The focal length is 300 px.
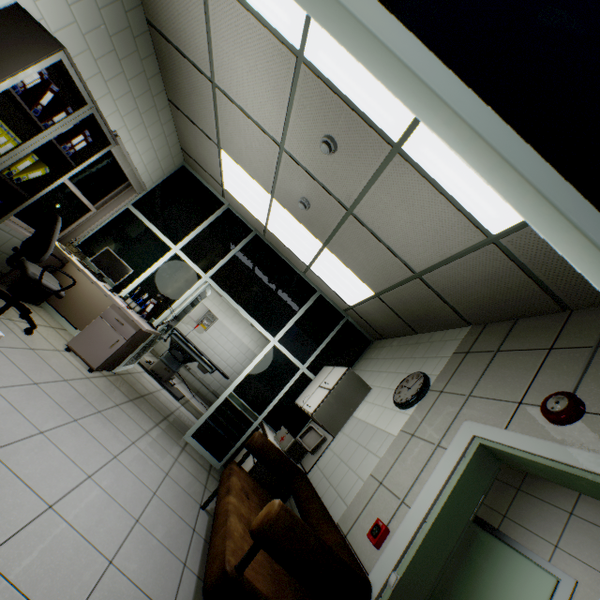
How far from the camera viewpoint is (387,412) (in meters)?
3.28

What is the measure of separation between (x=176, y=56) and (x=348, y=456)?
15.6 ft

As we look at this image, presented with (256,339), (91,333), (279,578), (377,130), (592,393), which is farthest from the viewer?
(256,339)

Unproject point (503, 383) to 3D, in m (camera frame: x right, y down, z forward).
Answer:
(1.53, 0.63, 2.26)

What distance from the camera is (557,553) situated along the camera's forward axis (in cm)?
394

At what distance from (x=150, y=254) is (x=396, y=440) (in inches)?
181

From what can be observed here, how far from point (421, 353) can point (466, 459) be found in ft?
5.75

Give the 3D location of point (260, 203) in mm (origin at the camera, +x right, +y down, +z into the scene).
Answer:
(-611, -1474, 4602)

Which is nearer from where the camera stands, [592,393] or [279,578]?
[592,393]

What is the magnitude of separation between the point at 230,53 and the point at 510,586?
714 cm

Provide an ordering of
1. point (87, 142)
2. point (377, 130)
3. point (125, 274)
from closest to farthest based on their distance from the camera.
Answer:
point (377, 130), point (87, 142), point (125, 274)

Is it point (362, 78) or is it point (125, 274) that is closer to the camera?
point (362, 78)

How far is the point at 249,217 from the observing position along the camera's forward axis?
5281 millimetres

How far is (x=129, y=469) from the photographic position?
2.81 meters

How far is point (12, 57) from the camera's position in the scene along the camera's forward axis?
2.26m

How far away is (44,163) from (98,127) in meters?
0.70

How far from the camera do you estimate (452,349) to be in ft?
10.5

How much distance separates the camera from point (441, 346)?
11.3 feet

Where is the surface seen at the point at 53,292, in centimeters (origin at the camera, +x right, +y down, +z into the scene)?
(-276, -9, 336)

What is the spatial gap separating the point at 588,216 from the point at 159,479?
3762 mm

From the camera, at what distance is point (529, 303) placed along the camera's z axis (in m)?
2.48

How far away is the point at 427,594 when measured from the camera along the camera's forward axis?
1.79 metres

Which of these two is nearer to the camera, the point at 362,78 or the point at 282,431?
the point at 362,78
